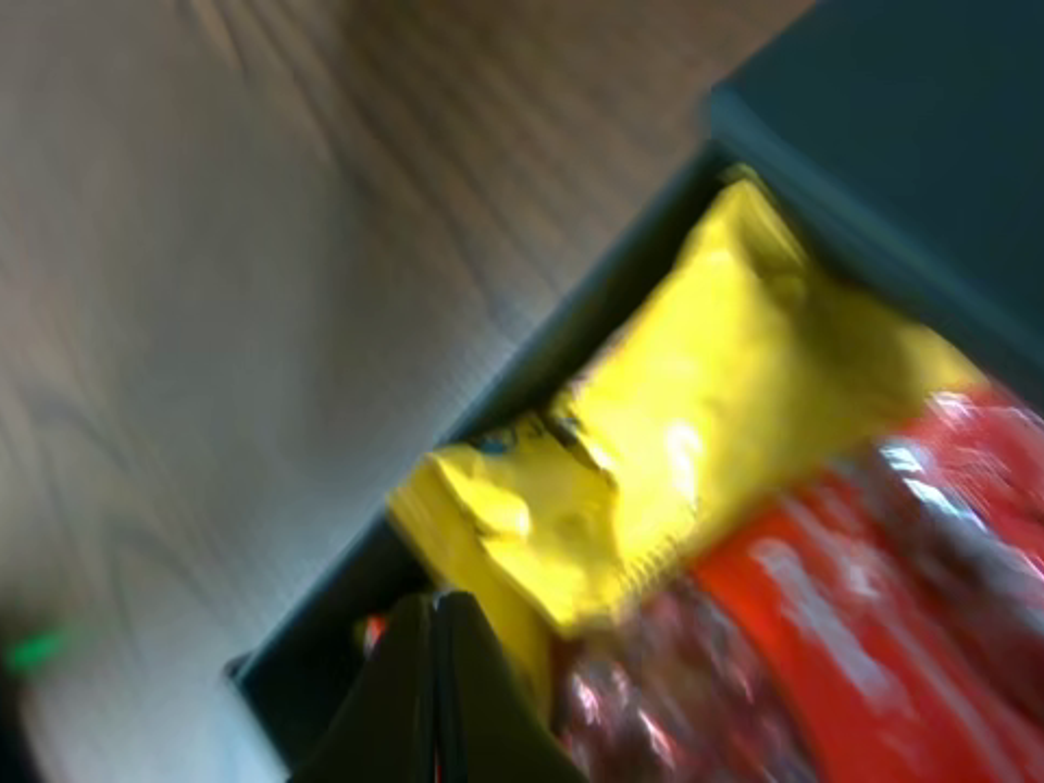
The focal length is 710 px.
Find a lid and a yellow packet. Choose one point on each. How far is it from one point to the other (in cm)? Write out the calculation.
Lid: pixel (923, 118), depth ≈ 11.4 cm
Yellow packet: pixel (764, 366), depth ≈ 12.7 cm
Offset in the image plane ≈ 4.5 cm
Depth offset = 12.7 - 11.4 = 1.3 cm
Straight-line distance = sqrt(offset in the image plane^2 + depth offset^2) = sqrt(4.5^2 + 1.3^2) = 4.7 cm
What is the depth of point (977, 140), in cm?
11.1
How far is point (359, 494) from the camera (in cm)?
26.9
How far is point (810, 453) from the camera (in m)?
0.132
